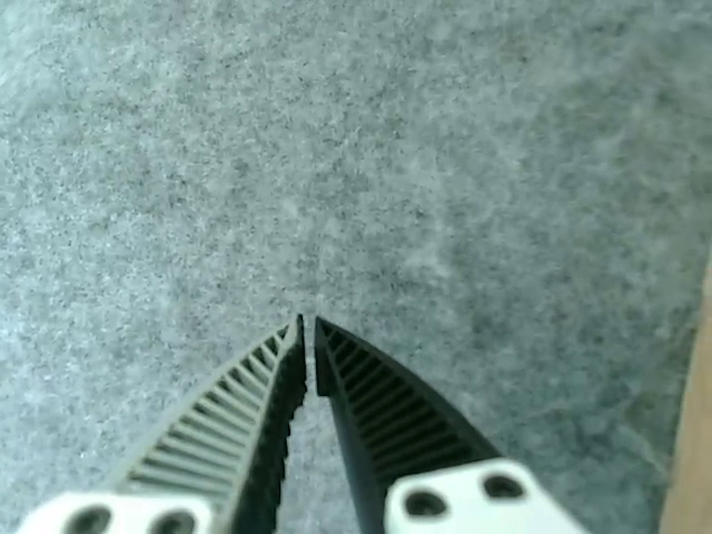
[request] Let me know the depth of point [402, 344]. (in inches)
[reply] 6 inches
[request] Which object lies further away from the lens, point [287, 337] or point [587, 348]?
[reply] point [587, 348]
[request] Distance from camera to point [286, 302]: does it exceed 20 inches? Reply YES or NO.
[reply] NO
[request] How far does point [632, 29] lie from the point of view of this shot? (in inches)
[reply] 6 inches
